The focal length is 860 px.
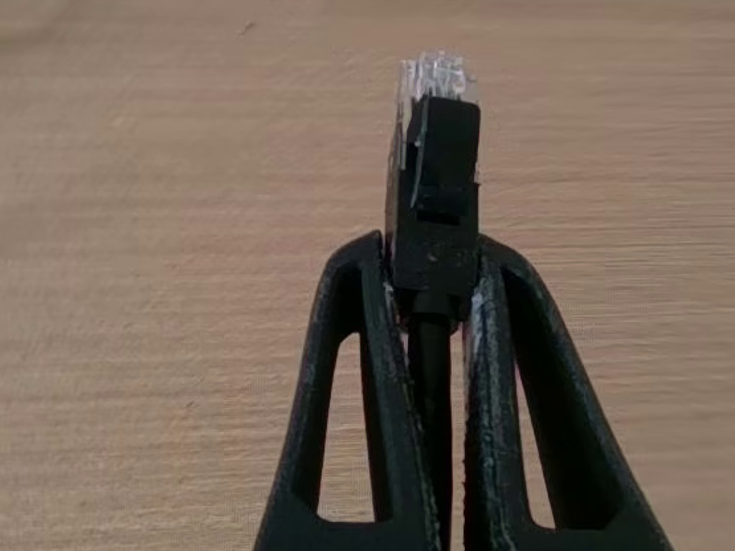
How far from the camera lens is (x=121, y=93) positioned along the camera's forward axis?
24.7 cm

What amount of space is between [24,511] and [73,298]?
5.5cm

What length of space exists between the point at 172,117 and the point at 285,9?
0.164 feet

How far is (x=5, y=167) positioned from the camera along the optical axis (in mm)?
235

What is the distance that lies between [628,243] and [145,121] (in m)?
0.143

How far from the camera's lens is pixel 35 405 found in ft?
0.703

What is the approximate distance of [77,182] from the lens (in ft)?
0.776

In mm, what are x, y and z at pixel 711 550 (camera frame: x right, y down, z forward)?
(90, 72, 225)

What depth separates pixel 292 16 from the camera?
26.4 centimetres

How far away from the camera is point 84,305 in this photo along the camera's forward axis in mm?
225

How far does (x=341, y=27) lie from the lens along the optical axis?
265 millimetres

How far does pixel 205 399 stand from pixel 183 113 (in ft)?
0.274

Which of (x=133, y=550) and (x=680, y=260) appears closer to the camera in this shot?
(x=133, y=550)

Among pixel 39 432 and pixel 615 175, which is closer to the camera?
pixel 39 432

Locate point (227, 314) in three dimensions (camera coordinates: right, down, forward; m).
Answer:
(-0.037, 0.011, 0.229)

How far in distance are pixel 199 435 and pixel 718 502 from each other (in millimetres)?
138

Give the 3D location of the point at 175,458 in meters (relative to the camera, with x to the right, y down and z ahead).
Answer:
(-0.048, 0.046, 0.214)

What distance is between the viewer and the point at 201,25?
10.17 inches

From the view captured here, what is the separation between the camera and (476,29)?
0.890 ft

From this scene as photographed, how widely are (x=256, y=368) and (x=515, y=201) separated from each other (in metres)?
0.090
